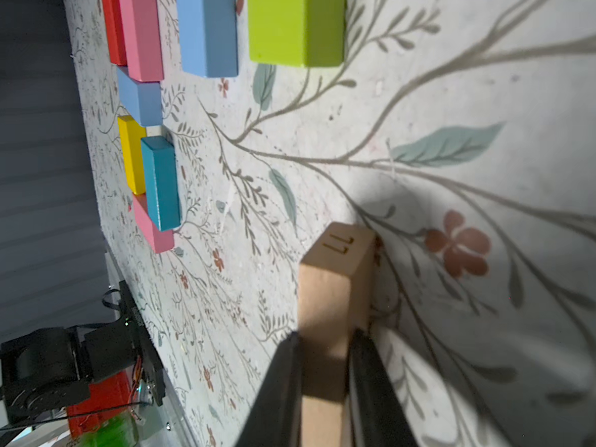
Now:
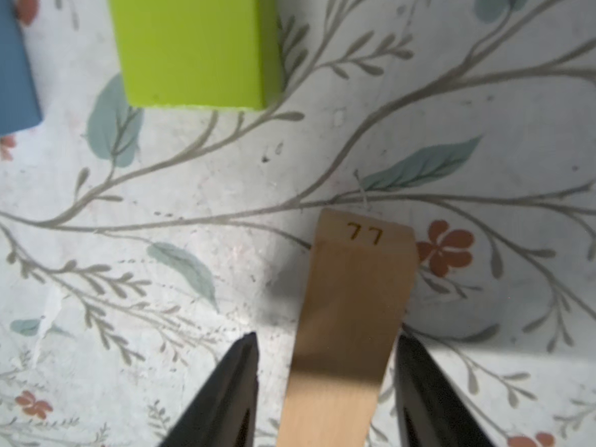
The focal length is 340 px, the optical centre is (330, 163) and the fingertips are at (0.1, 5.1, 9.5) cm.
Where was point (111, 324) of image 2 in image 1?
[250, 221]
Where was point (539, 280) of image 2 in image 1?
[573, 337]
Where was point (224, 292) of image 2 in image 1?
[301, 221]
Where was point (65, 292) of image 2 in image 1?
[235, 190]
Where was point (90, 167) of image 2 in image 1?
[252, 107]
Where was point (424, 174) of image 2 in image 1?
[444, 155]
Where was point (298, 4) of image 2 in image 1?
out of view
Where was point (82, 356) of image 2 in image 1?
[237, 237]
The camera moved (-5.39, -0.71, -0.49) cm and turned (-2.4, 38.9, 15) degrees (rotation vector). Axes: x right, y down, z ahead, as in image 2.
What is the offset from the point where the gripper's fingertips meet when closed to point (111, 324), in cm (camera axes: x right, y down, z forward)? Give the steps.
In image 1: (250, 221)
Lens distortion: small
With the camera's turn undone = (250, 221) rotated by (2.4, -38.9, -15) degrees = (-66, 304)
Parallax in x = -66 − 111 = -177 px
Pixels from centre = -66 − 330 = -396 px
Depth = (focal length × move right − pixels from centre × move ahead) / parallax = (340 × (-5.39) − (-396) × (-0.49)) / (-177) = (-1832.6 − 194.04) / (-177) = -2026.64 / (-177) = 11.4 cm
Right of the camera ≈ -7.3 cm
Down from the camera ≈ 5.0 cm
Offset = (right, down, depth) − fingertips = (-7.3, 5.0, 11.4) − (0.1, 5.1, 9.5) = (-7.4, -0.1, 1.9) cm
Is that point where the fingertips would close? no
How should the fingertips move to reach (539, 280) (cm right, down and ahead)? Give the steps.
In image 1: (573, 337)
Lens distortion: small
With the camera's turn undone = (573, 337) rotated by (2.4, -38.9, -15) degrees = (336, 259)
Parallax in x = 336 − 539 = -203 px
Pixels from centre = 336 − 330 = 6 px
Depth = (focal length × move right − pixels from centre × move ahead) / parallax = (340 × (-5.39) − 6 × (-0.49)) / (-203) = (-1832.6 − (-2.94)) / (-203) = -1829.66 / (-203) = 9.0 cm
Right of the camera ≈ 5.6 cm
Down from the camera ≈ 2.9 cm
Offset = (right, down, depth) − fingertips = (5.6, 2.9, 9.0) − (0.1, 5.1, 9.5) = (5.5, -2.2, -0.5) cm
Is that point where the fingertips would close? no
